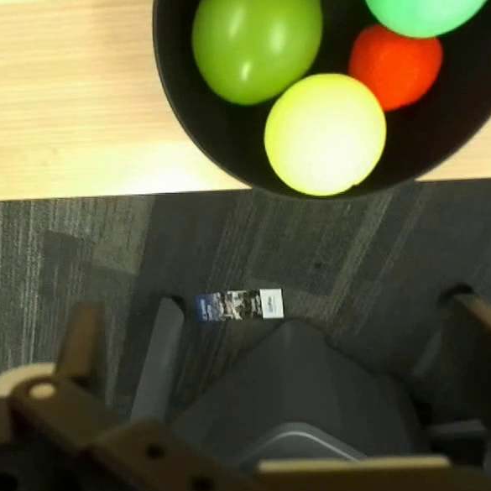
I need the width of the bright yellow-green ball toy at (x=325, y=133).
2.3in
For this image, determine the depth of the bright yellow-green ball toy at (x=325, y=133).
11.6in
